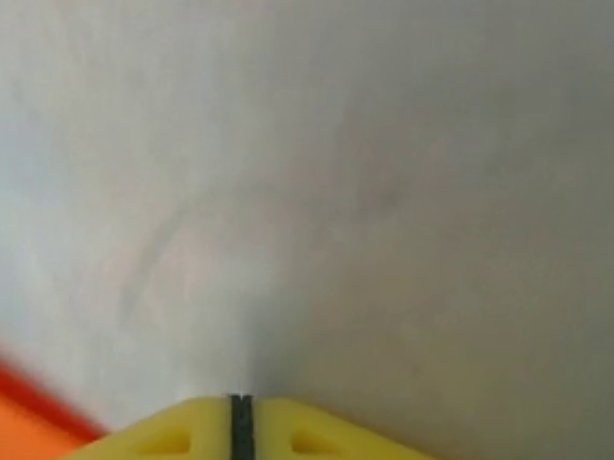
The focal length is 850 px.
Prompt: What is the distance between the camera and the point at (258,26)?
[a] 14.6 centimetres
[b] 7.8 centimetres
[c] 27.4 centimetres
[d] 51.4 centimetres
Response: b

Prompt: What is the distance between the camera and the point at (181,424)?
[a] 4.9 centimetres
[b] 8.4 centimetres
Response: b

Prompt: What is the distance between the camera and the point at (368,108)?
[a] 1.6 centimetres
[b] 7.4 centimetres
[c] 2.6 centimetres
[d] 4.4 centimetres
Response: b

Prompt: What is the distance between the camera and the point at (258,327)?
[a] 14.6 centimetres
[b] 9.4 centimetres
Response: b

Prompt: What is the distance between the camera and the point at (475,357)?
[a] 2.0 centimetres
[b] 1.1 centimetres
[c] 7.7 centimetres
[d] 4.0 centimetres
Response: c

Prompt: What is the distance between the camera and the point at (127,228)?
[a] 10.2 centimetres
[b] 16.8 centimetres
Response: a

